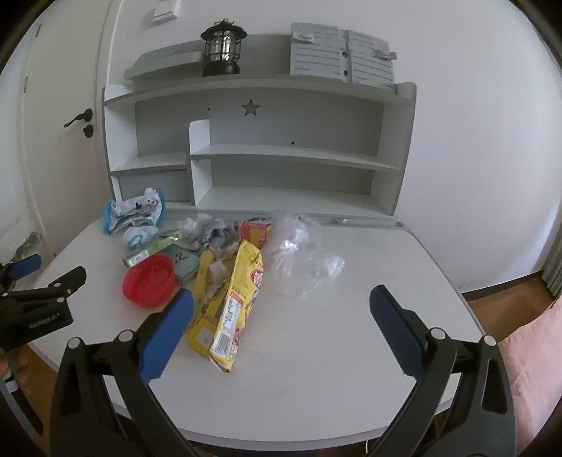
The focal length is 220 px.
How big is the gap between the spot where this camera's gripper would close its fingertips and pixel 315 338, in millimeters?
127

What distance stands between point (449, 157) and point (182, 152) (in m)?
0.858

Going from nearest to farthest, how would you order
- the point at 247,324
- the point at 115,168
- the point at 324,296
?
the point at 247,324 < the point at 324,296 < the point at 115,168

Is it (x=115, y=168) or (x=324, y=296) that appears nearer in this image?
(x=324, y=296)

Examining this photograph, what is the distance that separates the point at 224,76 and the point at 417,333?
462 millimetres

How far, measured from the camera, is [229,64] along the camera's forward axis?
364 millimetres

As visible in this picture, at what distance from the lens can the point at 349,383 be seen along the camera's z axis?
0.559 feet

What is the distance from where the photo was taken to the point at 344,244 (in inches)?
15.05

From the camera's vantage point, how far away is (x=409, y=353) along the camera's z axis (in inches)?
2.53

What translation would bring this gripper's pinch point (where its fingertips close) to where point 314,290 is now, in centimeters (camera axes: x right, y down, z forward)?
(4.2, 4.3, 15.5)

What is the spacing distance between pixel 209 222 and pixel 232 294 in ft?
0.644

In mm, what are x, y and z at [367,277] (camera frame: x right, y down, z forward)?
(128, 70, 309)

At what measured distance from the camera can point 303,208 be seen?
19.51 inches

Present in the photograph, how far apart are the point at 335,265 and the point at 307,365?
171 millimetres

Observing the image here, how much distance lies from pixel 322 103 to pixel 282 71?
13.2 centimetres

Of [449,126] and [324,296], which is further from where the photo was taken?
[449,126]

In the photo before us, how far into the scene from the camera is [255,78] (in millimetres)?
340

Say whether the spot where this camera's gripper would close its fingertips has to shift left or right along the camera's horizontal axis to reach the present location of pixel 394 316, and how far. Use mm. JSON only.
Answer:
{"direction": "right", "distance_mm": 47}

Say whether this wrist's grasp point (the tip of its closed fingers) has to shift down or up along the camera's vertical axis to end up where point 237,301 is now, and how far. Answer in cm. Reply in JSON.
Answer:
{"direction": "down", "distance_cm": 2.7}

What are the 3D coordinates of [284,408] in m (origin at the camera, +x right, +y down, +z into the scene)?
(0.002, 0.160, 0.149)

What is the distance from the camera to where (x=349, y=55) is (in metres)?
0.368

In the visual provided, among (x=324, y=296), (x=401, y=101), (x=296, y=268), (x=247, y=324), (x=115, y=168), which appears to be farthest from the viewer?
(x=115, y=168)

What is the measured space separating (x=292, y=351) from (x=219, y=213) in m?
0.330

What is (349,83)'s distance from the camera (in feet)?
1.151

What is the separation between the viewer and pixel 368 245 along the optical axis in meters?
0.385

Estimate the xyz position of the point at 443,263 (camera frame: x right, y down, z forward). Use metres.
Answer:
(0.758, 0.153, 0.817)

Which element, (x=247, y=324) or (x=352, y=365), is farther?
(x=247, y=324)
